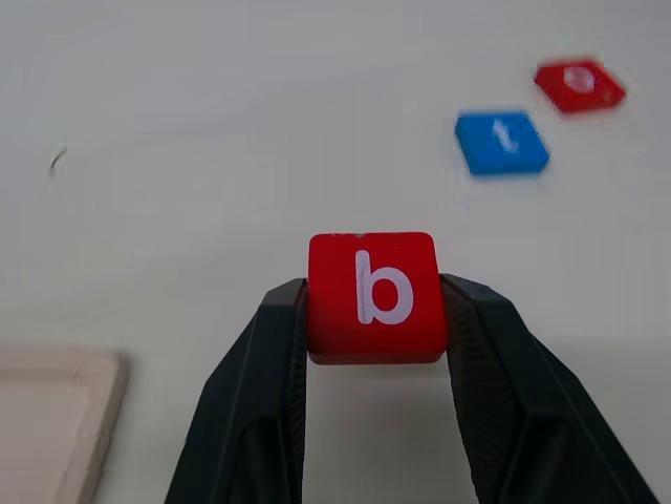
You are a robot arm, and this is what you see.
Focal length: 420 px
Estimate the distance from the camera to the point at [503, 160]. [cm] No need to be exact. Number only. 17
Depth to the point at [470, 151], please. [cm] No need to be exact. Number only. 18
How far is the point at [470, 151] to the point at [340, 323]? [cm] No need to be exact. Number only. 12
